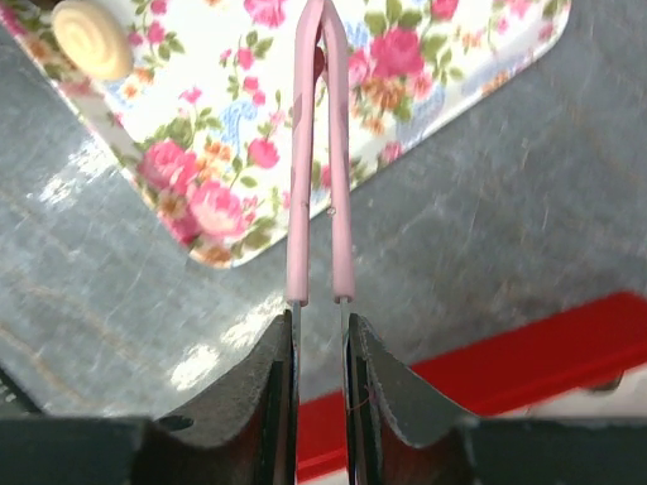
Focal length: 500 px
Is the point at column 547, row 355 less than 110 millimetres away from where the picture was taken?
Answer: no
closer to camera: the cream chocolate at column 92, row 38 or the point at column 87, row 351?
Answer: the cream chocolate at column 92, row 38
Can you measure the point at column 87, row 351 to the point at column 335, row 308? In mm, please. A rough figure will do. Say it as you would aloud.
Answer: one hundred thirty-nine millimetres
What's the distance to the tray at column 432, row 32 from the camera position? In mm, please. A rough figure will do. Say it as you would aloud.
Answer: two hundred thirty-four millimetres
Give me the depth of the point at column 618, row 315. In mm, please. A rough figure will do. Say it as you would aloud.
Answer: two hundred forty-six millimetres
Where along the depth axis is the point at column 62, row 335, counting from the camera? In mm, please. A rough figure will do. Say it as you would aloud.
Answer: two hundred sixty-eight millimetres
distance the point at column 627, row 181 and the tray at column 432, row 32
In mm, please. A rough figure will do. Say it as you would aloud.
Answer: one hundred twenty-six millimetres
